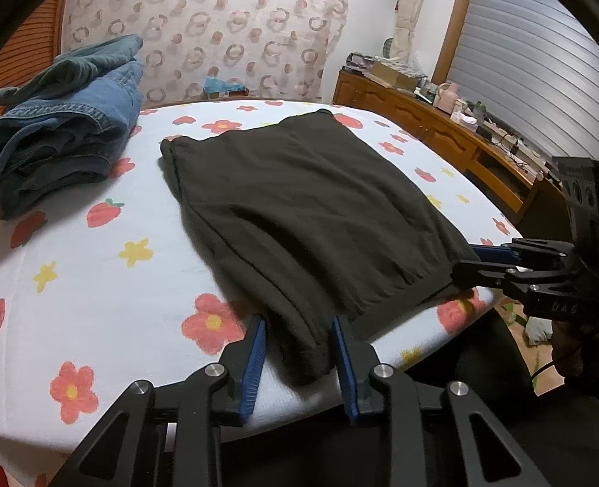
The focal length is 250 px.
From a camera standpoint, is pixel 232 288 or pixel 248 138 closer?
pixel 232 288

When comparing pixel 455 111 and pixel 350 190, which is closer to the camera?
pixel 350 190

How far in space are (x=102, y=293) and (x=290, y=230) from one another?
0.12 metres

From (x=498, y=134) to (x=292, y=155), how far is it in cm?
177.5

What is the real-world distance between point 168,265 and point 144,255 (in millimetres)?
21

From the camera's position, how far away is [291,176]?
8.17 inches

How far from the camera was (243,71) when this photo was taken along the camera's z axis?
5.700ft

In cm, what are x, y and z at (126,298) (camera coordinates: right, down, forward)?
(-10.0, 3.0, 12.0)

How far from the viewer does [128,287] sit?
0.12 metres

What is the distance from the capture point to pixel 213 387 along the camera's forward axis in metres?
0.07

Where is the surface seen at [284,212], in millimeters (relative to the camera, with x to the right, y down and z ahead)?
(-10, -20, 166)

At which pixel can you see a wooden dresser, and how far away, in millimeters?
(449,128), 1208 millimeters

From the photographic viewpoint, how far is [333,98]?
2.19 m

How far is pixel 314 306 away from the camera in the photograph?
13.0cm

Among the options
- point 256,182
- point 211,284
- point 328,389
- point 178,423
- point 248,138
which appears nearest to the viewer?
point 178,423

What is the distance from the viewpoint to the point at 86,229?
0.485 ft

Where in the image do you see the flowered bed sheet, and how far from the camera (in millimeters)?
(99, 248), 139 millimeters

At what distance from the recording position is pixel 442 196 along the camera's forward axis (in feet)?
0.96

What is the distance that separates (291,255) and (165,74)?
219.6 cm
